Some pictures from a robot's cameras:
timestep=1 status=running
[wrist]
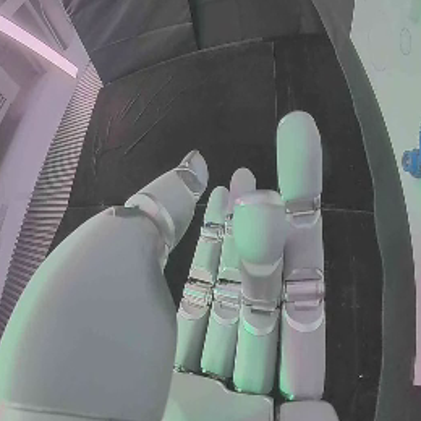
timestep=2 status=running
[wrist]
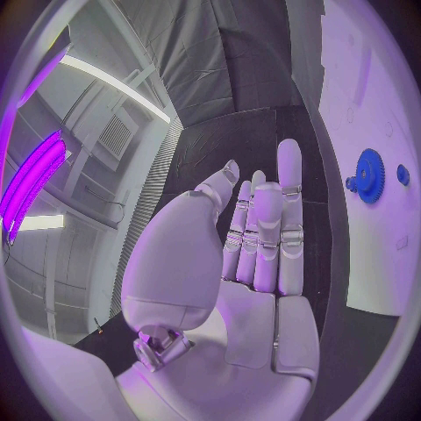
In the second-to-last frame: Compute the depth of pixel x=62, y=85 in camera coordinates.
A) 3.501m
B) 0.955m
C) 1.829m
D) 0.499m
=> C
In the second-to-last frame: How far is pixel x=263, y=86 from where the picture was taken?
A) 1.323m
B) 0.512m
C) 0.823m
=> C
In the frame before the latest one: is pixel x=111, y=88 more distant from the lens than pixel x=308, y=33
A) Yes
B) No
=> A
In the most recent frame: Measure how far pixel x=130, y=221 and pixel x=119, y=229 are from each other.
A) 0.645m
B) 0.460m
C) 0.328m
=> C
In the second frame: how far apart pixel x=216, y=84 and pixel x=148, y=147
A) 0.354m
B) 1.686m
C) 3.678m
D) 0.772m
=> B
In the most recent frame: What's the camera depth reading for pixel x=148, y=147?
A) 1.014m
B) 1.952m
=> B
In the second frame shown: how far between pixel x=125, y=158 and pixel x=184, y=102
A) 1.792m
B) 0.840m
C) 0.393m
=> A
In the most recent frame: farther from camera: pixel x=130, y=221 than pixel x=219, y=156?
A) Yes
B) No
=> A
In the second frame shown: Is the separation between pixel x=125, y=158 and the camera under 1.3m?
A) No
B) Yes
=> A
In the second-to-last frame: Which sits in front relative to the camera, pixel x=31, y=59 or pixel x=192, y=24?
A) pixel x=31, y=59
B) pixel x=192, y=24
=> B
